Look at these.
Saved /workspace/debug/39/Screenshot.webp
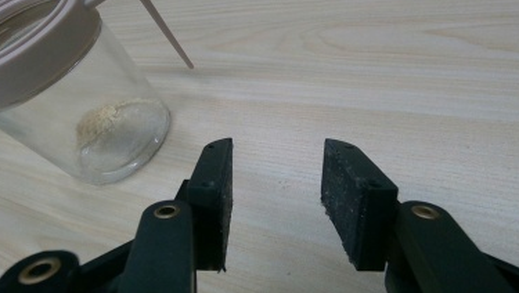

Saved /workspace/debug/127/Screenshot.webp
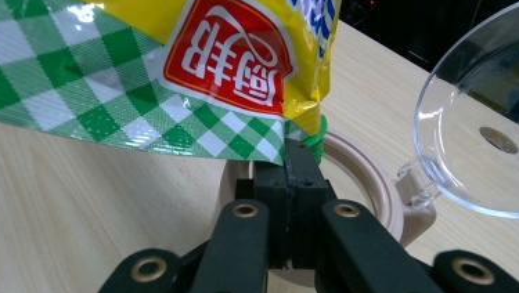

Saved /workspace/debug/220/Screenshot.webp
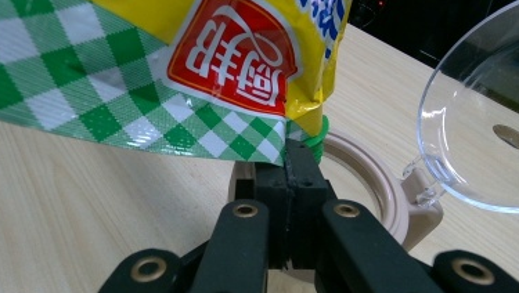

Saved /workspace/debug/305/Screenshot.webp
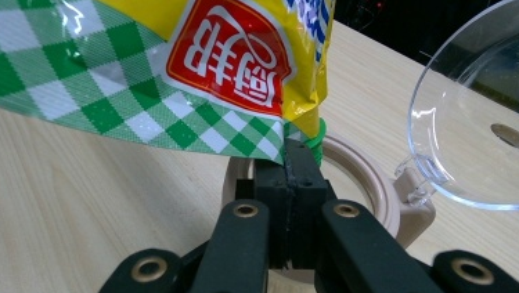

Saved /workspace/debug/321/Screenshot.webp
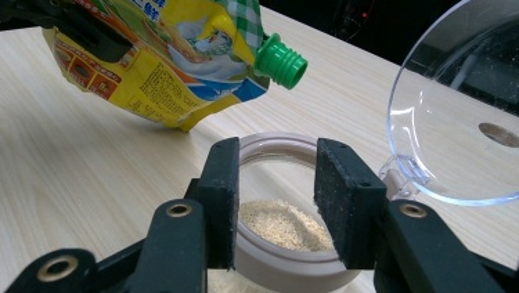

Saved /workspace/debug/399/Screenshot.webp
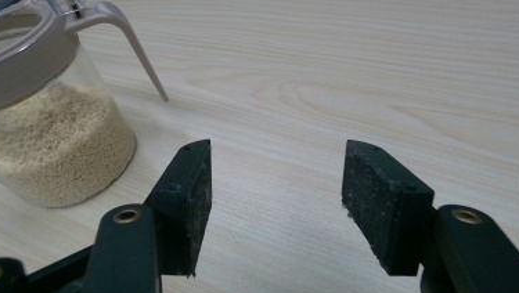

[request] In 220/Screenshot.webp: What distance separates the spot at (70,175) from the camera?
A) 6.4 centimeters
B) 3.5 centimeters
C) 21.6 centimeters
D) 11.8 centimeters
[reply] C)
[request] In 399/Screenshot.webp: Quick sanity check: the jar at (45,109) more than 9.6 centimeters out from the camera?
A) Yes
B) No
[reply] A)
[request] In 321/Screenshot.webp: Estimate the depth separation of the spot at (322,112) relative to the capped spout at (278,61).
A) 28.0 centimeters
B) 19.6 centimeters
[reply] B)
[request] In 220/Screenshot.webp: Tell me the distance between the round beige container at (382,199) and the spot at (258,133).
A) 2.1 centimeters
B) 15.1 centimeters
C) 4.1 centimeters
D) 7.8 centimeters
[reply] D)
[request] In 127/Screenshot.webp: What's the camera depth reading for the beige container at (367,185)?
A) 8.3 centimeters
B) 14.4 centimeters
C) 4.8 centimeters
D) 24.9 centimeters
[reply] B)
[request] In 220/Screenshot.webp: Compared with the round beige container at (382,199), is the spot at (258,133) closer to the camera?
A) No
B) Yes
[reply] B)
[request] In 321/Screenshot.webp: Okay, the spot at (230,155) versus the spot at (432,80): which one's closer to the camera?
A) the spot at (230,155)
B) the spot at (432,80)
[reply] A)
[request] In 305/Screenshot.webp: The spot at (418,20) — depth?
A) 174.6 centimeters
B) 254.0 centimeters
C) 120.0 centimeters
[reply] A)
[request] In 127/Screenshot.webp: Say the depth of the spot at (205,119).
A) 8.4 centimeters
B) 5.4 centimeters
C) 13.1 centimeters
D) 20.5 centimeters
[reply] A)
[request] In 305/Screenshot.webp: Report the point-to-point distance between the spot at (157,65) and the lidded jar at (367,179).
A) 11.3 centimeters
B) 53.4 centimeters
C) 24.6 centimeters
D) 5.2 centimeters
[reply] A)
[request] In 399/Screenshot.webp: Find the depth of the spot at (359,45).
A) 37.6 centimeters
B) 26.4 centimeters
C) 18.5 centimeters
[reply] B)
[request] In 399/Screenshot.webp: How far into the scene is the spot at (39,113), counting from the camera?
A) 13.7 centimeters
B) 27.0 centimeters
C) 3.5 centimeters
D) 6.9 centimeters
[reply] A)
